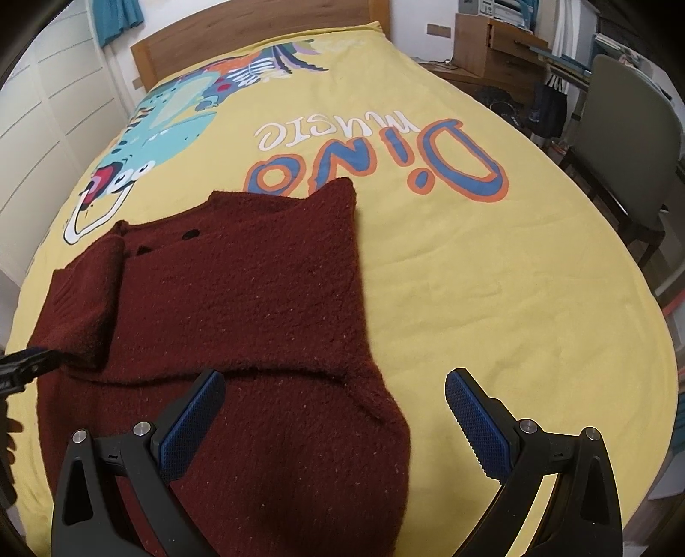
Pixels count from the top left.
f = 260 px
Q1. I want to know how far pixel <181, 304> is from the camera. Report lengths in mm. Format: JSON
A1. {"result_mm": 218}

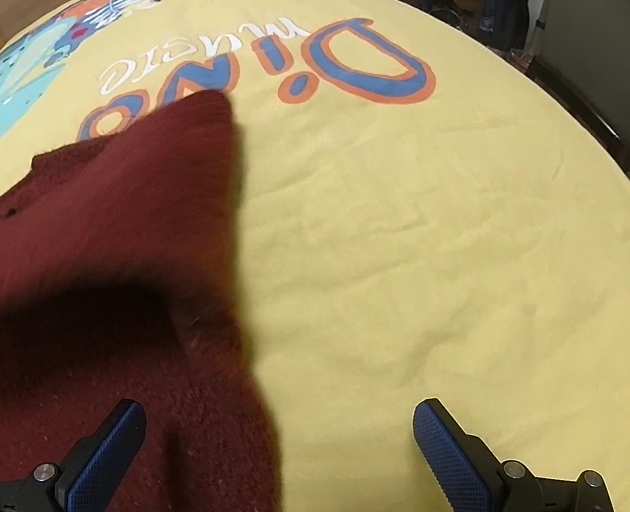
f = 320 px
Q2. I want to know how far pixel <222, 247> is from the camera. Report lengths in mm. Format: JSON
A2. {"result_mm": 160}

